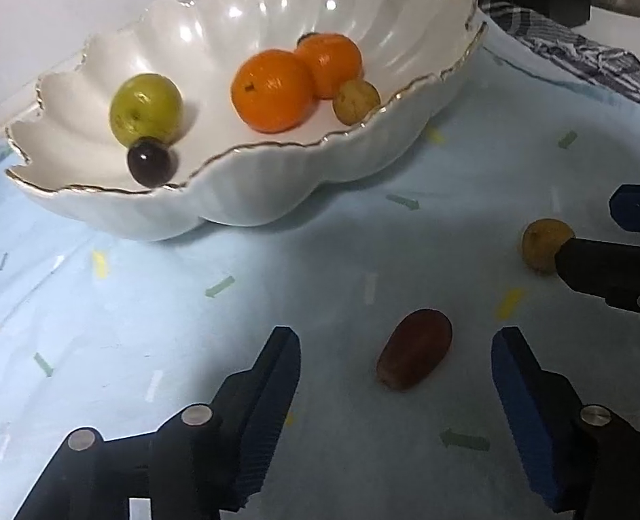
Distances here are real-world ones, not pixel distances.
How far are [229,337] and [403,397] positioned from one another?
0.071 meters

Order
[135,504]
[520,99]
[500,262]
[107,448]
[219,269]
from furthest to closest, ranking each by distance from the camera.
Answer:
[520,99] → [219,269] → [500,262] → [135,504] → [107,448]

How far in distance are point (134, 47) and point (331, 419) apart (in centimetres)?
30.4

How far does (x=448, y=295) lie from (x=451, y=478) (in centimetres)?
6.9

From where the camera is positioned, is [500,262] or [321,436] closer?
[321,436]

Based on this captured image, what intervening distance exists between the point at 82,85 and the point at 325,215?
214 mm

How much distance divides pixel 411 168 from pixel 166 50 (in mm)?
231

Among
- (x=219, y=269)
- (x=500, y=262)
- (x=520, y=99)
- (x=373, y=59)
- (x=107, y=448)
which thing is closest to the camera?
(x=107, y=448)

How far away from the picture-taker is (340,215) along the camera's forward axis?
18.7cm

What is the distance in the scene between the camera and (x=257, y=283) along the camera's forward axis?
175mm

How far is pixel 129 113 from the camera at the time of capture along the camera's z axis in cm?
21.6

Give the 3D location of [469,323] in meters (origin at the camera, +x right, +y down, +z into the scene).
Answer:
(0.054, 0.024, 0.144)

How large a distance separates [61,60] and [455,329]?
368mm

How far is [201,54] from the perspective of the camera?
0.983 ft

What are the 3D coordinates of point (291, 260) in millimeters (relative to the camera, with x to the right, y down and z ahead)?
(-12, 0, 178)

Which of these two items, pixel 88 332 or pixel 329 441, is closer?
pixel 329 441

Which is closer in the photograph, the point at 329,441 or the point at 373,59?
the point at 329,441

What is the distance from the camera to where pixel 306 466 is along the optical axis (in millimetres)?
125

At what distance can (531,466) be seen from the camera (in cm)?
7.0

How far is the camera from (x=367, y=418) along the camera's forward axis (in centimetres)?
13.2

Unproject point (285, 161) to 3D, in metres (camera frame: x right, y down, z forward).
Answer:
(-0.011, -0.031, 0.129)

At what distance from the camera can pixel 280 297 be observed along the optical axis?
6.62 inches

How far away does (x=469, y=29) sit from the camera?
17.7 cm
